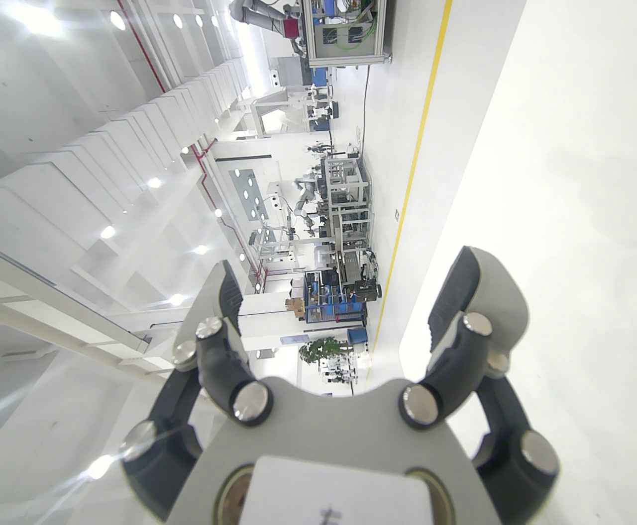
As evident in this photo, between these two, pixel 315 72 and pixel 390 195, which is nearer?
pixel 390 195

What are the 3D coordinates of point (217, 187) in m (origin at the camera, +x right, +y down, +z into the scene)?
(-2.995, -1.440, 5.516)

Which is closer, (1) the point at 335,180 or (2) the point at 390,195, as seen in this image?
(2) the point at 390,195

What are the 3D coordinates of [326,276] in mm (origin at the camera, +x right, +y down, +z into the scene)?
(-264, 762, 5412)

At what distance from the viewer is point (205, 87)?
13.025 feet

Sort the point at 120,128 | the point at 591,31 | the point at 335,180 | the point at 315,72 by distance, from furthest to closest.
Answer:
the point at 315,72 > the point at 335,180 > the point at 120,128 > the point at 591,31

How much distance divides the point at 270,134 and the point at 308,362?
19.635ft

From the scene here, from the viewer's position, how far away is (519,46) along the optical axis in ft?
0.77

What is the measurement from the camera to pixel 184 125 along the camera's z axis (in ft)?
11.46

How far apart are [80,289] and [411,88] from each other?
14.696 ft

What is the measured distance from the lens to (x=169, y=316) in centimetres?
375.2

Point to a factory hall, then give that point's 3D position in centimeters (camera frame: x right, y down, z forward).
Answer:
[328,198], at (-16.4, -87.0, 410.6)

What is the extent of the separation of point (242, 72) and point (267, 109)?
34.22 inches

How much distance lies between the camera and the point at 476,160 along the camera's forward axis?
1.034 ft

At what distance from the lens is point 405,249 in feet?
8.66

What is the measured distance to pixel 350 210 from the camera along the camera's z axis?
13.637 feet

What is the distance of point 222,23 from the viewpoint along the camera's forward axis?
4711 mm

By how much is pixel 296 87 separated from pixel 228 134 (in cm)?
213.5
